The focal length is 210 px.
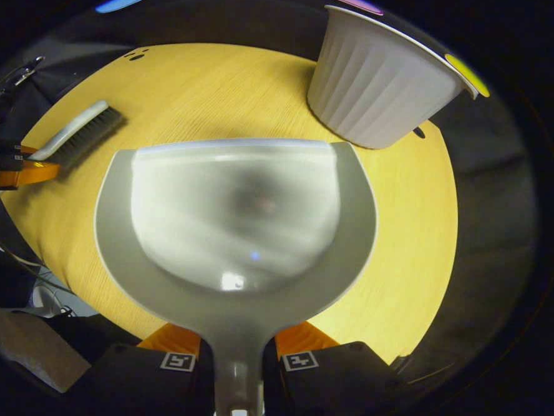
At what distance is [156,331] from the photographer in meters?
0.081

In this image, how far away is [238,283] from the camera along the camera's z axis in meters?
0.144

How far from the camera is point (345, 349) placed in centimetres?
6.9

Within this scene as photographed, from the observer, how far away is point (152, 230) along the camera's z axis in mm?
141

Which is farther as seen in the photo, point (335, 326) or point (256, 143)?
point (335, 326)

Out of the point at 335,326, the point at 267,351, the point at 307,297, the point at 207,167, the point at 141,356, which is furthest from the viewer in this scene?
the point at 335,326

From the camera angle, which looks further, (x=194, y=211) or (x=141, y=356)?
(x=194, y=211)

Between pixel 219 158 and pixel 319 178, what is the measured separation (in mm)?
89

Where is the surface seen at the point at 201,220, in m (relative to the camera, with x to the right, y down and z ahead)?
(-0.060, 0.012, 0.153)

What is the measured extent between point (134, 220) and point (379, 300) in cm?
32.1

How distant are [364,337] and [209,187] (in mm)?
302

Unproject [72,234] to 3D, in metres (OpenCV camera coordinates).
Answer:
(-0.289, 0.040, 0.169)

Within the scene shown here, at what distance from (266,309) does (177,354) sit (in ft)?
0.239

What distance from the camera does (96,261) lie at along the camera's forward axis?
173 millimetres

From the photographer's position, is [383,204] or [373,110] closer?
[373,110]

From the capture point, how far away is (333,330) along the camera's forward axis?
20.9 cm

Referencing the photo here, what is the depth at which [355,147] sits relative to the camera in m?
0.307

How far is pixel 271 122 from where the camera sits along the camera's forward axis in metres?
0.289

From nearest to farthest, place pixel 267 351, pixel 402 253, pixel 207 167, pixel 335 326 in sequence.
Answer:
1. pixel 267 351
2. pixel 207 167
3. pixel 335 326
4. pixel 402 253

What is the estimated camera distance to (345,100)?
0.231 metres

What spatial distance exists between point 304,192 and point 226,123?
0.192 meters

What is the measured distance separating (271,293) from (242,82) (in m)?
0.393

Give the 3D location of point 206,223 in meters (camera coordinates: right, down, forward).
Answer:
(-0.056, 0.014, 0.153)
